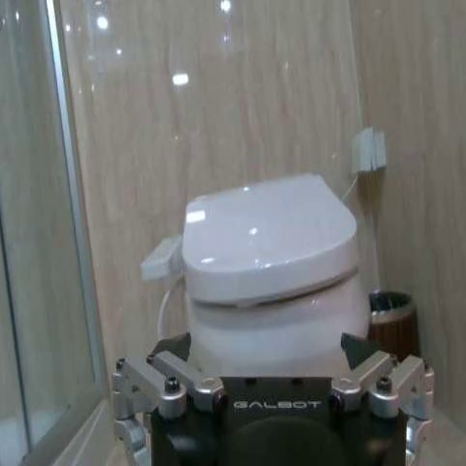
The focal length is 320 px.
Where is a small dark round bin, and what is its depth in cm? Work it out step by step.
Pixel: (392, 319)
Endpoints: (389, 291), (395, 354)
Size in pixels = sqrt((395 - 389)**2 + (354 - 291)**2) = 63 px
Actual size ~ 19.3 cm
Distance from the camera = focal length * actual size / size in pixels = 320 * 19.3 / 63 = 98.0 cm
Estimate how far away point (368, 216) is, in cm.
122.6
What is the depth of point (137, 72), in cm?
116.4
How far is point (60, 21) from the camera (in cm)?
112.4
